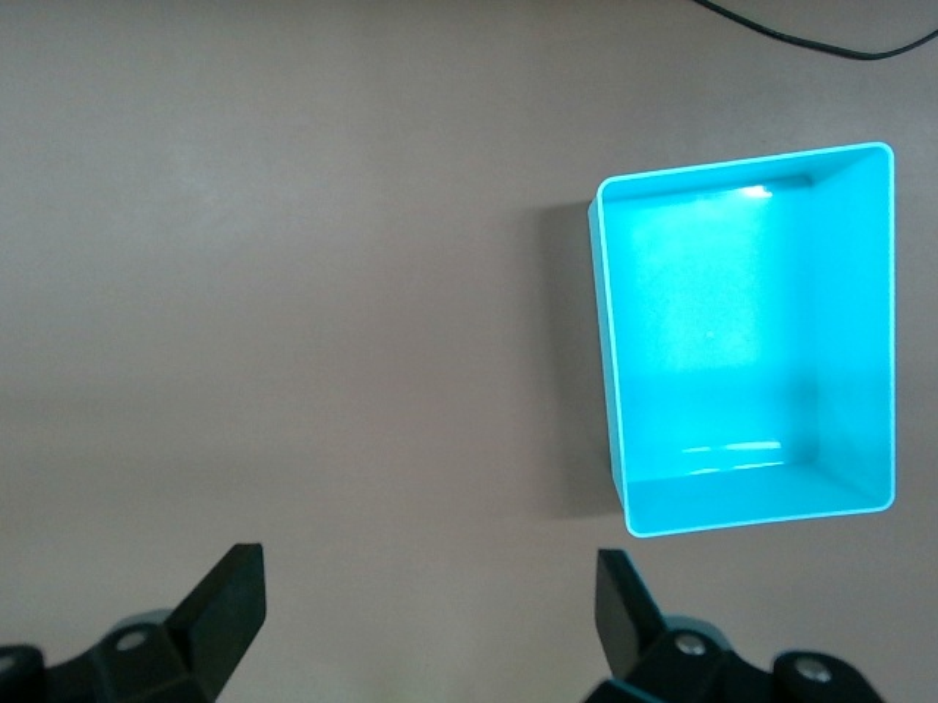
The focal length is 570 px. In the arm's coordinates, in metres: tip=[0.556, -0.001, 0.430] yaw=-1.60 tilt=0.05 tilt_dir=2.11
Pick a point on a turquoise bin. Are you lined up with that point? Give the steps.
Turquoise bin: at (607, 366)
Going straight down, the gripper lands at: (474, 352)
Gap right in the image ≈ 0.128 m
Gap up in the image ≈ -0.008 m
Image right, in the arm's axes = (cos(yaw), sin(yaw)) = (cos(-1.60), sin(-1.60)) = (-0.029, -1.000)
Image up, in the arm's axes = (-sin(yaw), cos(yaw)) = (1.000, -0.029)
Move = gap right × image right + gap up × image up = 0.128 × (-0.029, -1.000) + (-0.008) × (1.000, -0.029) = (-0.012, -0.128) m
New position = tip + move = (0.556, -0.001) + (-0.012, -0.128) = (0.544, -0.129) m
Distance to move = √((-0.012)² + (-0.128)²) = 0.129 m
Lined up (within 0.02 m)? 0.129 ≥ 0.02, so no
